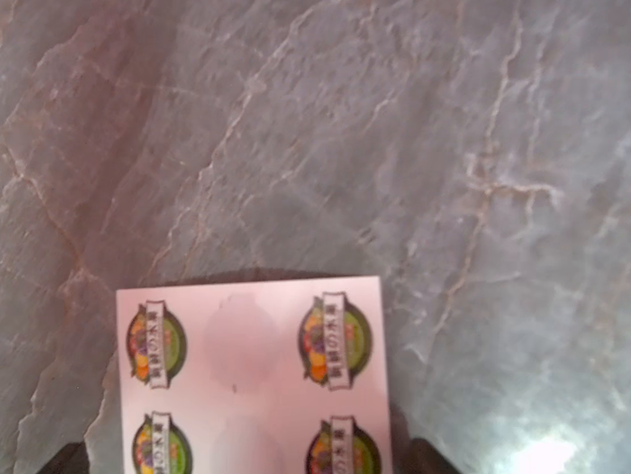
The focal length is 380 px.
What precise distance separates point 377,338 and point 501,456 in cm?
3.9

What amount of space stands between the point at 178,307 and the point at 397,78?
0.269 feet

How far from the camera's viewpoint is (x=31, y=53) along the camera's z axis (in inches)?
4.18

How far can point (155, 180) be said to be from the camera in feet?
0.34

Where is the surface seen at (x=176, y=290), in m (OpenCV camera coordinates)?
(-0.039, 0.014, 0.102)

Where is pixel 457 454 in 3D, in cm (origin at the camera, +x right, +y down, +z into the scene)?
(3.4, 5.1, 10.3)

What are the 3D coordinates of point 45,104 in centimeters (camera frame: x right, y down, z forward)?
(-8.3, -3.8, 10.5)

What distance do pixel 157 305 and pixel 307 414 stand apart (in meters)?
0.05

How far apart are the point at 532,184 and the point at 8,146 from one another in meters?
0.15

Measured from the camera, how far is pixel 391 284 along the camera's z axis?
0.344ft

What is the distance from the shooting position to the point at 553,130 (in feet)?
0.35

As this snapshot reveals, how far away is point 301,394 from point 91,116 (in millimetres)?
97

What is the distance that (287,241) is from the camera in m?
0.10

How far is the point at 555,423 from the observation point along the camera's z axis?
0.10m

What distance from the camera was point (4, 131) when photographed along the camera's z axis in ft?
0.34

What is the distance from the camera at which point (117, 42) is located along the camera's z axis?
4.21 inches

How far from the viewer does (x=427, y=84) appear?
0.11 m

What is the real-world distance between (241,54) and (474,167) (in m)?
0.07
